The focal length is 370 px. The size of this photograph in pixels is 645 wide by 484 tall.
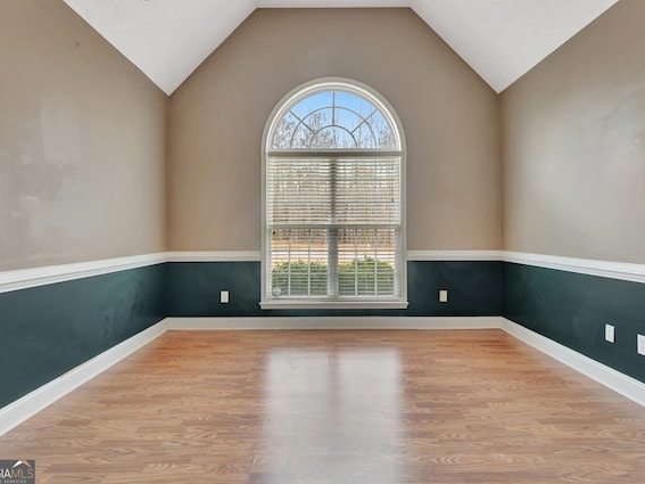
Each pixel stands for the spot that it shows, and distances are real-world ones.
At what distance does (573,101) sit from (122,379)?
3958 mm

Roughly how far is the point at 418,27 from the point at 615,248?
2.89m

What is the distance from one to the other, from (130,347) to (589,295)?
369cm

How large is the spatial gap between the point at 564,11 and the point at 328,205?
2533 millimetres

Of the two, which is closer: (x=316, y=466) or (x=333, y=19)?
(x=316, y=466)

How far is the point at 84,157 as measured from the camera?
2.66m

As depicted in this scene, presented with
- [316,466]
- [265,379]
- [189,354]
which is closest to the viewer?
[316,466]

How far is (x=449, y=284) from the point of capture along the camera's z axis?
3.98 m

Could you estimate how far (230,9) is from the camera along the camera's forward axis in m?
3.60

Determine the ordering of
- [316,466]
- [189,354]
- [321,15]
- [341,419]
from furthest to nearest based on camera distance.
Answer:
1. [321,15]
2. [189,354]
3. [341,419]
4. [316,466]

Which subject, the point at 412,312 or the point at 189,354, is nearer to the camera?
the point at 189,354

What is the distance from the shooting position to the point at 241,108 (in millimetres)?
3959

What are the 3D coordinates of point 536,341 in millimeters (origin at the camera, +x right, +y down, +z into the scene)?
(1929, 893, 3344)

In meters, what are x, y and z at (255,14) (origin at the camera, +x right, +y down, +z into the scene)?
(-0.70, -2.38, 3.92)

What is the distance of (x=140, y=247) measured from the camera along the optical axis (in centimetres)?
345

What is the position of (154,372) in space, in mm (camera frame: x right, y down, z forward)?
(-1254, 976, 2795)

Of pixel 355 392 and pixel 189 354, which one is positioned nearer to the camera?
pixel 355 392

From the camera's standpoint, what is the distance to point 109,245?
9.72 ft

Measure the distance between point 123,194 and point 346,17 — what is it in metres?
2.86

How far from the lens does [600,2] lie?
2.52 meters

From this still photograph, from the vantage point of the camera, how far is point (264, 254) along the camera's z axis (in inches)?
157

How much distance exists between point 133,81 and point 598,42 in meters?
3.67

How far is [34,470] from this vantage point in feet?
5.42
